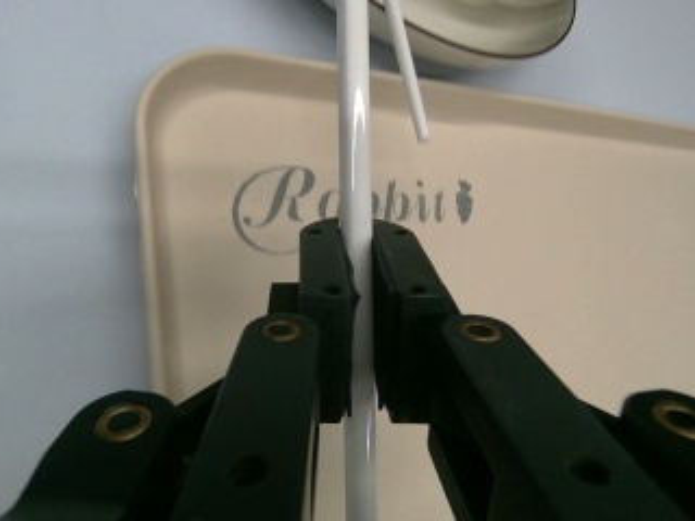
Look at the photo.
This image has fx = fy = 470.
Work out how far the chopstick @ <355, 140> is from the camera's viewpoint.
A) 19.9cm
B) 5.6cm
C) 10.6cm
C) 10.6cm

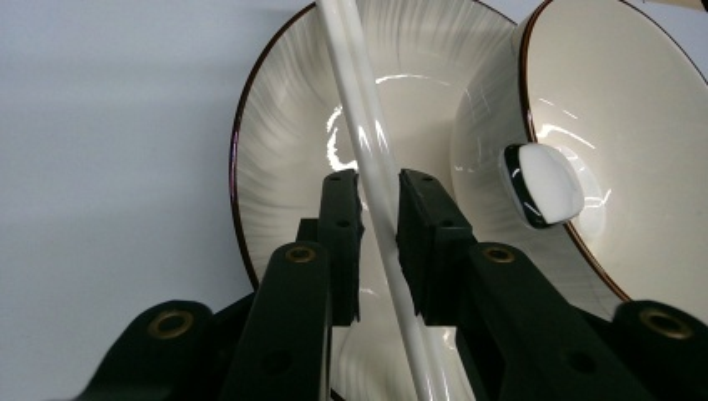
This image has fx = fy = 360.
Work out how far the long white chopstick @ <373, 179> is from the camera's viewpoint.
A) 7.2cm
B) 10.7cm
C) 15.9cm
B) 10.7cm

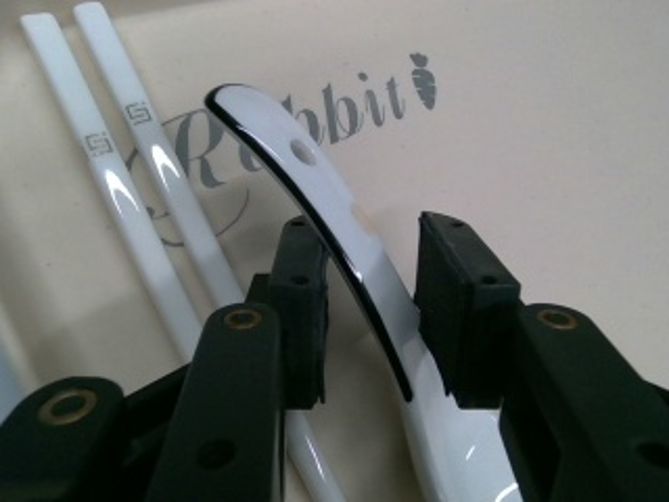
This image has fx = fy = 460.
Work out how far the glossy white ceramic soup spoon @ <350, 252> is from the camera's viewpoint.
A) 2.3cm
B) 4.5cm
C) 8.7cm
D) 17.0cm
C) 8.7cm

